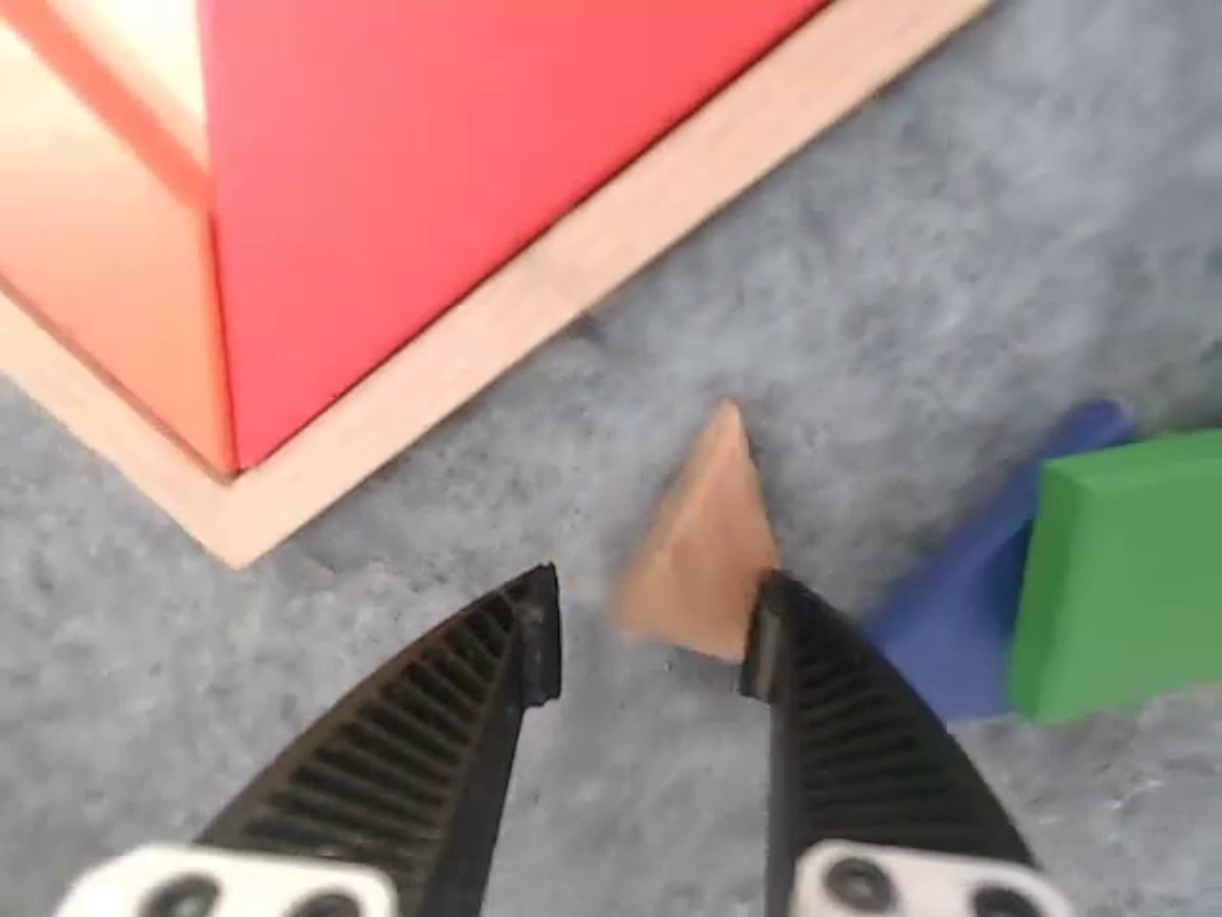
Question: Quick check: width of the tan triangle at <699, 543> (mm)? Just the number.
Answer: 18

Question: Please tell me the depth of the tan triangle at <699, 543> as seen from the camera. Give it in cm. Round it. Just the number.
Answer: 12

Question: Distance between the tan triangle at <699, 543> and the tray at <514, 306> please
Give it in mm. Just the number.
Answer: 42

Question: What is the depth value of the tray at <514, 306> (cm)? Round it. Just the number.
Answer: 10

